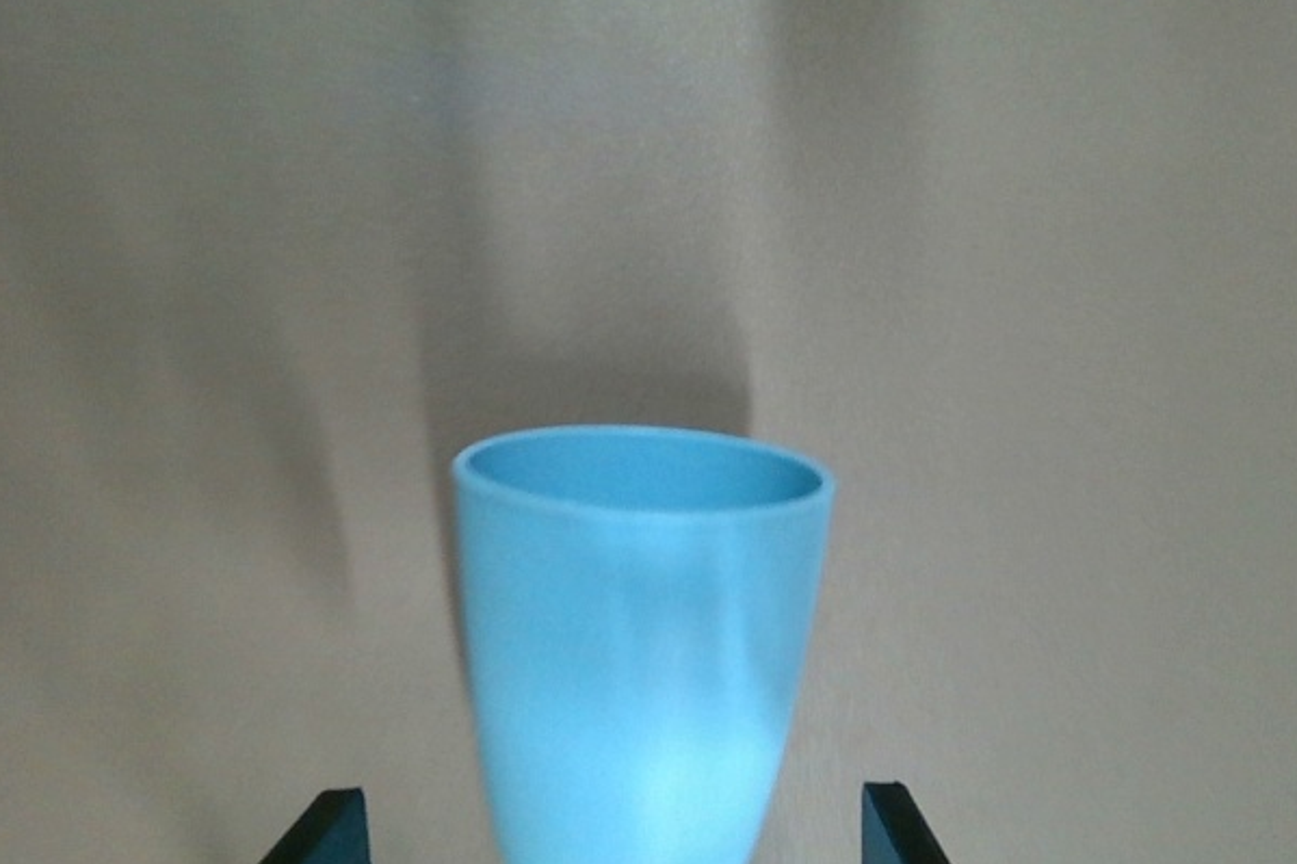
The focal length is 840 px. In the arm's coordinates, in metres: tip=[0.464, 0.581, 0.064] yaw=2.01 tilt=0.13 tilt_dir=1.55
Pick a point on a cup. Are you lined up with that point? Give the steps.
Cup: at (635, 665)
Where the gripper would land: (612, 760)
Error right in the picture ≈ 0.005 m
Error up in the picture ≈ 0.022 m
Picture right, in the arm's axes = (cos(yaw), sin(yaw)) = (cos(2.01), sin(2.01)) = (-0.425, 0.905)
Picture up, in the arm's axes = (-sin(yaw), cos(yaw)) = (-0.905, -0.425)
Move = error right · picture right + error up · picture up = 0.005 · (-0.425, 0.905) + 0.022 · (-0.905, -0.425) = (-0.022, -0.005) m
Target = tip + move = (0.464, 0.581) + (-0.022, -0.005) = (0.442, 0.576) m
Distance to move = √((-0.022)² + (-0.005)²) = 0.023 m
Lined up (within 0.02 m)? 0.023 ≥ 0.02, so no
